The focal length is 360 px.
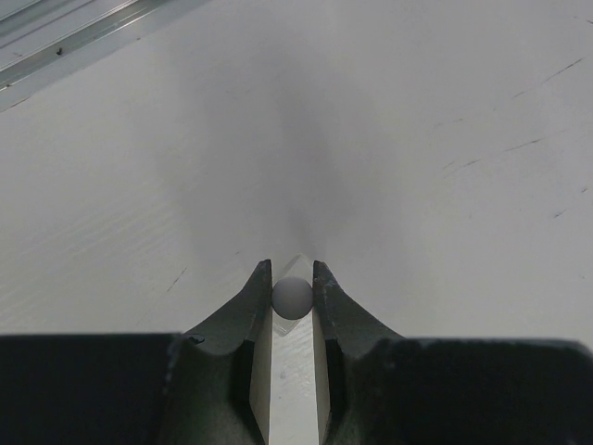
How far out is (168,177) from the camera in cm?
19.1

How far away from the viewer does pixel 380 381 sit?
0.035 metres

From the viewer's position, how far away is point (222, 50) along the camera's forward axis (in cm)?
18.7

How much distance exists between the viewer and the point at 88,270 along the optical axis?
192 millimetres

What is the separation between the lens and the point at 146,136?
0.616 ft

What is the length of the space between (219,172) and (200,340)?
0.438 feet

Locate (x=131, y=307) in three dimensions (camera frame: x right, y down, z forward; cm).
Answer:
(-9.1, 4.3, 19.6)

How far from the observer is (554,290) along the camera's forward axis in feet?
0.718

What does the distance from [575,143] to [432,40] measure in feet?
0.344

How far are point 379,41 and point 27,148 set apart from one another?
0.629 ft

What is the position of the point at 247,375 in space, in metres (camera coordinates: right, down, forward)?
(-0.008, 0.025, 0.060)

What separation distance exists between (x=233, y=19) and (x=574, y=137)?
20.4cm

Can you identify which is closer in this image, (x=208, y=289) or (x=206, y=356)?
(x=206, y=356)

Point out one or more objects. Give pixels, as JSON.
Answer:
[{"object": "small clear bottle", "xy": [292, 297]}]

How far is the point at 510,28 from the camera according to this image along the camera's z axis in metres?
0.200

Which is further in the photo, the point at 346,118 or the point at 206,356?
the point at 346,118

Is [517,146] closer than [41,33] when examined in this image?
No

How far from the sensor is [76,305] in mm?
193
